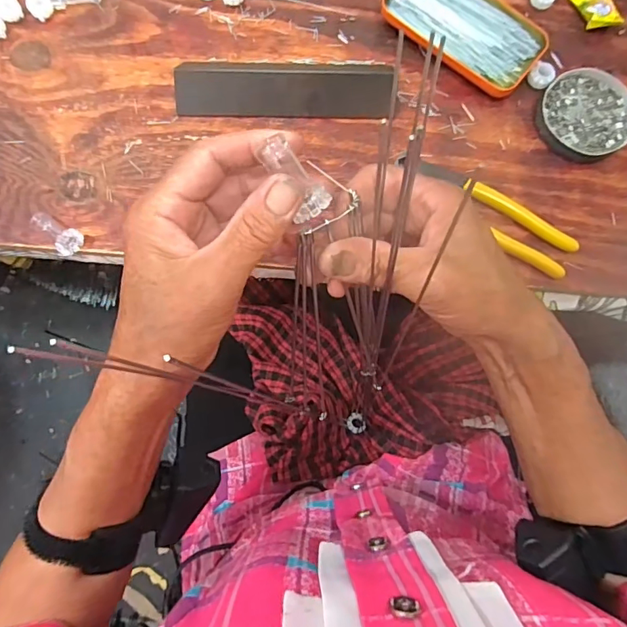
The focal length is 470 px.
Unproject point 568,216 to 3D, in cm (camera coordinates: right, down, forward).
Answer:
(22.2, -8.5, 41.0)

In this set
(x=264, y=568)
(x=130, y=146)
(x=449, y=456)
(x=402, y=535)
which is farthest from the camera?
(x=449, y=456)

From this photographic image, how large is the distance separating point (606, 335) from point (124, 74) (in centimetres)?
82.3

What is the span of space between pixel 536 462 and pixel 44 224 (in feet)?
1.371

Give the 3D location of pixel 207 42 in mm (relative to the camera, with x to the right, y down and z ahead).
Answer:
(-99, -254, 426)

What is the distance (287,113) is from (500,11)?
0.218m

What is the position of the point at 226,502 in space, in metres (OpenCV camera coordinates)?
(-0.092, 0.199, 0.514)

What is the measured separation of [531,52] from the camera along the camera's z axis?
41.9 cm

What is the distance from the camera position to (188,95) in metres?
0.407

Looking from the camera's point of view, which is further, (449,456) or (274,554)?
(449,456)

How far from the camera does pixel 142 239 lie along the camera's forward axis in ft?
0.715

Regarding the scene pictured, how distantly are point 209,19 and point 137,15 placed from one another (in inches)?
2.67

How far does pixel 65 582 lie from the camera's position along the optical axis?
27.5 centimetres

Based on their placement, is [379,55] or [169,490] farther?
[379,55]

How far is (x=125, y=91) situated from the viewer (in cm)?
41.9

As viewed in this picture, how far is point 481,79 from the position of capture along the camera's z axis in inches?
16.18

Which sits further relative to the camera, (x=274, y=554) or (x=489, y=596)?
(x=274, y=554)

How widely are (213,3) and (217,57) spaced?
0.057 m

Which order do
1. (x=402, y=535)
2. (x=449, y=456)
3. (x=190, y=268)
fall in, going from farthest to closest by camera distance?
(x=449, y=456), (x=402, y=535), (x=190, y=268)

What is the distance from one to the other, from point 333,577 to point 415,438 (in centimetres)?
27.6

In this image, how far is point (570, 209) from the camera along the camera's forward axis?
1.348 ft

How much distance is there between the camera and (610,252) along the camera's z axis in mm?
407

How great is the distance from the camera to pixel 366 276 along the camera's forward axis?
249 millimetres
